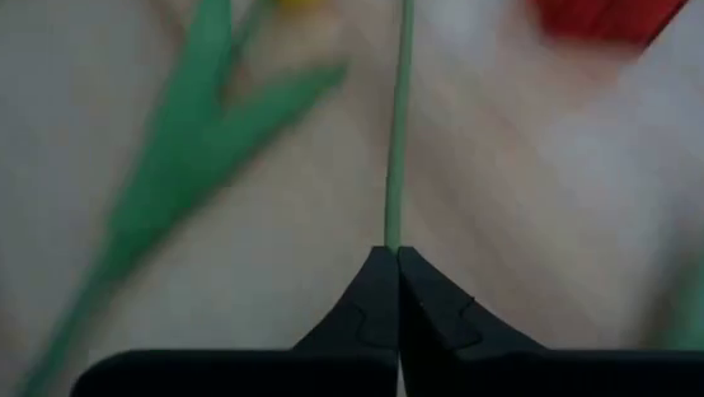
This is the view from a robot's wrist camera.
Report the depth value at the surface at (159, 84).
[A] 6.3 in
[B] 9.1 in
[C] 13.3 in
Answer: [A]
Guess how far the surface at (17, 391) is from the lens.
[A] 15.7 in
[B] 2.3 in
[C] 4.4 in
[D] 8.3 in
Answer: [C]
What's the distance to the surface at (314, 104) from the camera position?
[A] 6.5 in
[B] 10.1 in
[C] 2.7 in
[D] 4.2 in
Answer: [A]
